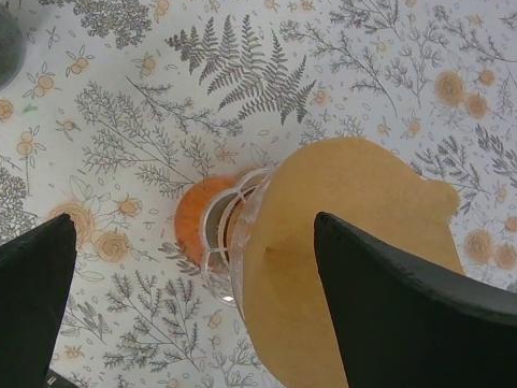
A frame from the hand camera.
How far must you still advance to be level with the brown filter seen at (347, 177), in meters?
0.037 m
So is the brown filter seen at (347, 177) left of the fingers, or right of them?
right
